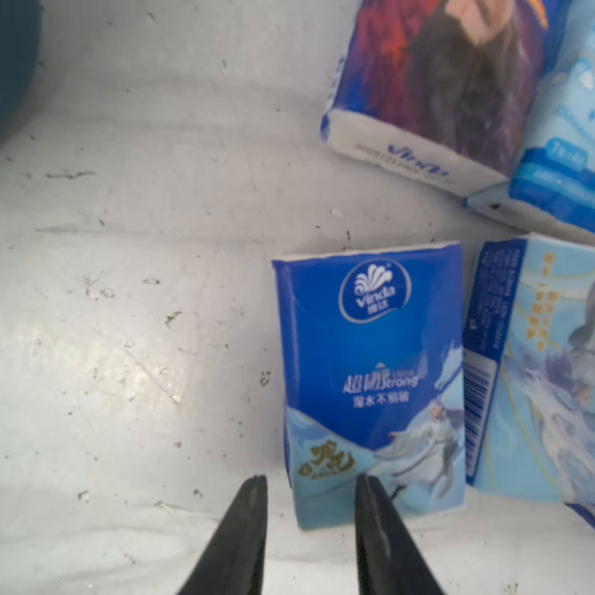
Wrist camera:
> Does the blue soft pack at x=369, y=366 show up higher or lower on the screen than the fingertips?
higher
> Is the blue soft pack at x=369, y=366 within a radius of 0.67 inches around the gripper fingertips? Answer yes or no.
no
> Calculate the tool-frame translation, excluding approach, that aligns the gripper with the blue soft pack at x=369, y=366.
right 0.5 inches, up 1.4 inches
